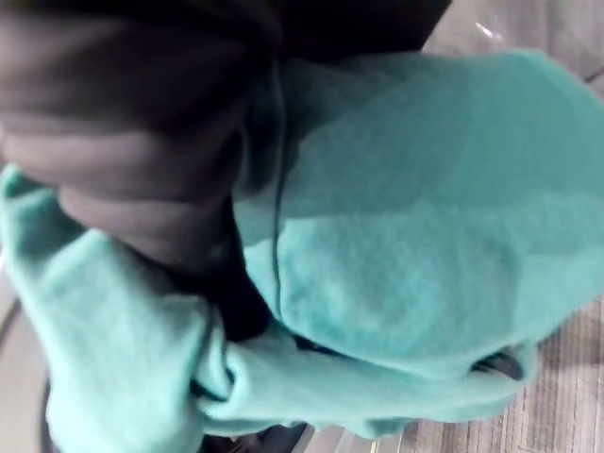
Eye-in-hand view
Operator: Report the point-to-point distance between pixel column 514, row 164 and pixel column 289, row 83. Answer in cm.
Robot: Approximately 7.4 cm.
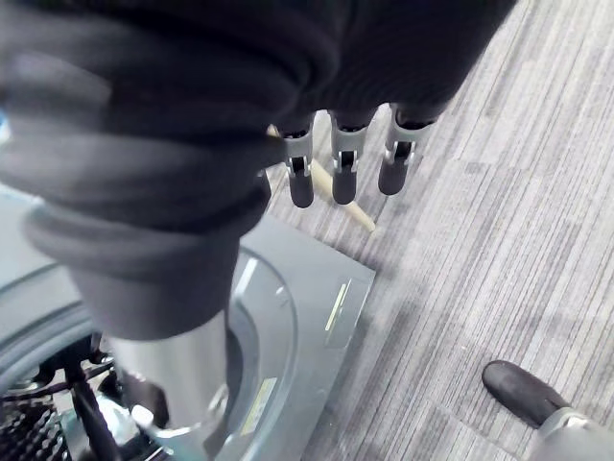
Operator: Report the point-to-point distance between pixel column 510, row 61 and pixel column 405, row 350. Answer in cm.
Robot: Approximately 70.1 cm.
